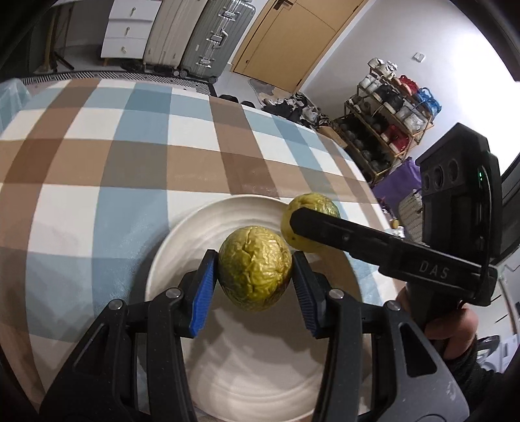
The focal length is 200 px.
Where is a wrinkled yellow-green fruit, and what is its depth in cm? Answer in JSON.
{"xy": [255, 260], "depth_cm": 9.6}
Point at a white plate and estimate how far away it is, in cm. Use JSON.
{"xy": [255, 366], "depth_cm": 10.4}
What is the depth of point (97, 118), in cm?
15.6
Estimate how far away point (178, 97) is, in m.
0.245
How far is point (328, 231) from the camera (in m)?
0.108
